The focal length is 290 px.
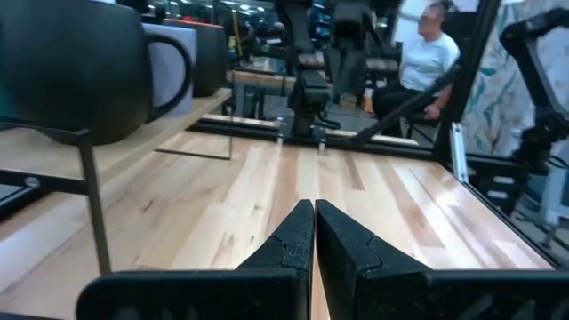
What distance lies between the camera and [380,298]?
0.162ft

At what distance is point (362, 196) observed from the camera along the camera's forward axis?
52.0cm

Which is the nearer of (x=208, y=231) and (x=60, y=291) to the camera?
(x=60, y=291)

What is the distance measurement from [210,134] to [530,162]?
2.688 ft

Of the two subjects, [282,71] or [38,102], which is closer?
[38,102]

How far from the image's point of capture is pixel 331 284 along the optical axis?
0.082 meters

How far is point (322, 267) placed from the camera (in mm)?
90

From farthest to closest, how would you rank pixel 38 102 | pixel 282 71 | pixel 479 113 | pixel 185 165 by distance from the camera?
pixel 479 113 → pixel 282 71 → pixel 185 165 → pixel 38 102

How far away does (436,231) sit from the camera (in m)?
0.443

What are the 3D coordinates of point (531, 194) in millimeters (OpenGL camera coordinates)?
(1184, -152, -1380)

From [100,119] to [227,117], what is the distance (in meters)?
0.622

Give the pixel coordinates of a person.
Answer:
(428, 55)

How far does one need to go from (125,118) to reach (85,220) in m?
0.218

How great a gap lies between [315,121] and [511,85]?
305.3 cm

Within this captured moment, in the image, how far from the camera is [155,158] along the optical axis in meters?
0.570

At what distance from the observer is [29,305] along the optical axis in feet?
0.832

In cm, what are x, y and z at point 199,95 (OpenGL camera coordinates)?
(-13.7, 10.5, -44.9)

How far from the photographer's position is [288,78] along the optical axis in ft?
6.344
